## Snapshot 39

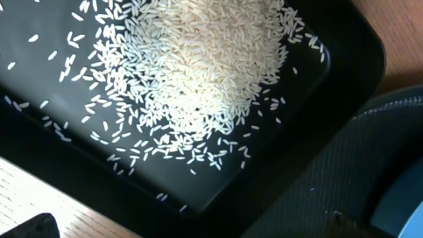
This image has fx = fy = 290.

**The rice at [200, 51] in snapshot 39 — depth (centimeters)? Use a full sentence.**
The camera is separated from the rice at [200, 51] in snapshot 39 by 18.9 centimeters.

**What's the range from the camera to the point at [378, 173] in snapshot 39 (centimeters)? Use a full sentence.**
The camera sees the point at [378, 173] in snapshot 39 at a depth of 26.1 centimeters.

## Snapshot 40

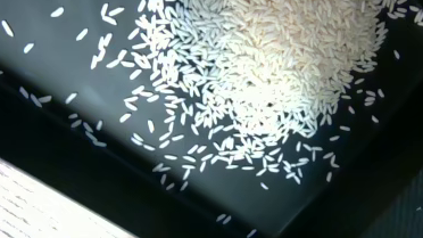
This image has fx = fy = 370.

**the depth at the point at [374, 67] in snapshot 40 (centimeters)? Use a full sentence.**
The point at [374, 67] in snapshot 40 lies at roughly 19.6 centimeters from the camera.

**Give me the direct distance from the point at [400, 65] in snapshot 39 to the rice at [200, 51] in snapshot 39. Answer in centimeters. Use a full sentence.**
The 3D distance between the point at [400, 65] in snapshot 39 and the rice at [200, 51] in snapshot 39 comes to 16.9 centimeters.

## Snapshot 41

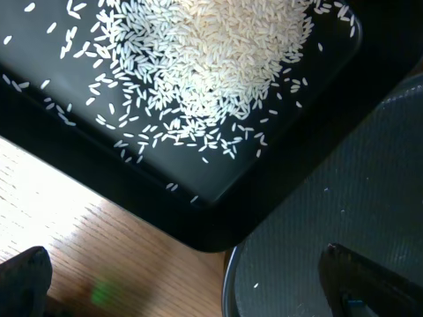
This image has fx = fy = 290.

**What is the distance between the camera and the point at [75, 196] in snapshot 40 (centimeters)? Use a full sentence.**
The distance from the camera to the point at [75, 196] in snapshot 40 comes out to 17.1 centimeters.

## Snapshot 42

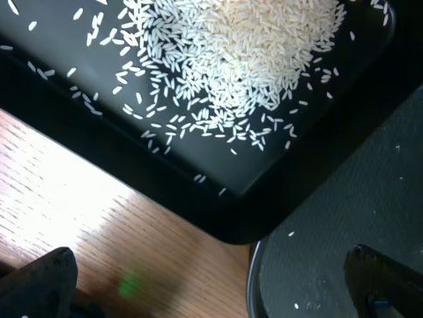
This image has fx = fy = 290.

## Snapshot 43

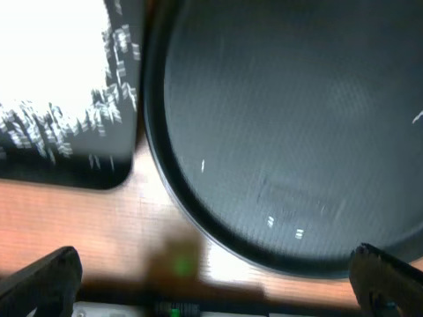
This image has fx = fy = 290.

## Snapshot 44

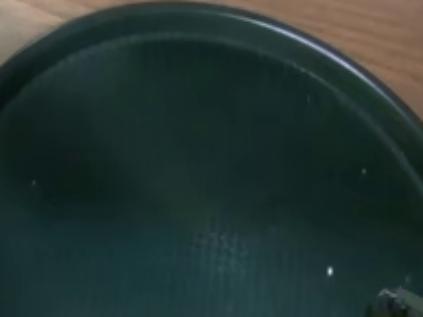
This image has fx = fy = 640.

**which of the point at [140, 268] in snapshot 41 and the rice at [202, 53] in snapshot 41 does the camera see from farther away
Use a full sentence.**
Comparing the point at [140, 268] in snapshot 41 with the rice at [202, 53] in snapshot 41, the object at greater depth is the point at [140, 268] in snapshot 41.

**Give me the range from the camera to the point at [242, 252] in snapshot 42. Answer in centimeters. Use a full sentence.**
Seen from the camera, the point at [242, 252] in snapshot 42 lies at a depth of 24.5 centimeters.

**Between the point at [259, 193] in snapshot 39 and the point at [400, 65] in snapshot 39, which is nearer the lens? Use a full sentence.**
Between the point at [400, 65] in snapshot 39 and the point at [259, 193] in snapshot 39, the lens is nearest to the point at [259, 193] in snapshot 39.

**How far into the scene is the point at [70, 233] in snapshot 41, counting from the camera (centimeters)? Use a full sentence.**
The point at [70, 233] in snapshot 41 lies at roughly 20.5 centimeters from the camera.

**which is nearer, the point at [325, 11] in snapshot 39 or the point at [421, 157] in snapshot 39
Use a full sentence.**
Between the point at [421, 157] in snapshot 39 and the point at [325, 11] in snapshot 39, the nearer to the camera turns out to be the point at [325, 11] in snapshot 39.

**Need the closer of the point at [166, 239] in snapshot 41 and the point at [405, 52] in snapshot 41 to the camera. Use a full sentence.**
Between the point at [166, 239] in snapshot 41 and the point at [405, 52] in snapshot 41, the one closer to the camera is the point at [405, 52] in snapshot 41.

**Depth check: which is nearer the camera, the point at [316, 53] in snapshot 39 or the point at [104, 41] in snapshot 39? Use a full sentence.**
Looking at the point at [316, 53] in snapshot 39 and the point at [104, 41] in snapshot 39, the camera sits closer to the point at [104, 41] in snapshot 39.

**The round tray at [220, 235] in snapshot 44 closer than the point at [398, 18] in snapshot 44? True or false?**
True.

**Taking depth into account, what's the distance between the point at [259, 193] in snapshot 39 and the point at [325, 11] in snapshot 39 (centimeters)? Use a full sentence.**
As the crow flies, the point at [259, 193] in snapshot 39 to the point at [325, 11] in snapshot 39 is 13.0 centimeters.

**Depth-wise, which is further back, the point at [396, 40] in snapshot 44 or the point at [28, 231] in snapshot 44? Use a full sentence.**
Measured from the camera, the farther of the point at [396, 40] in snapshot 44 and the point at [28, 231] in snapshot 44 is the point at [396, 40] in snapshot 44.

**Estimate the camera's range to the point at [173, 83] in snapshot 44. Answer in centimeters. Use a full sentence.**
The scene depth at the point at [173, 83] in snapshot 44 is 45.8 centimeters.

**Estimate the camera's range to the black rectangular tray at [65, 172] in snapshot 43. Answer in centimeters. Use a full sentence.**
Relative to the camera, the black rectangular tray at [65, 172] in snapshot 43 sits at a depth of 26.3 centimeters.

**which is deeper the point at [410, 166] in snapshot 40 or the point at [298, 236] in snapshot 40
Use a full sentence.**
Ranking the point at [410, 166] in snapshot 40 and the point at [298, 236] in snapshot 40 by depth, the farther comes out as the point at [298, 236] in snapshot 40.

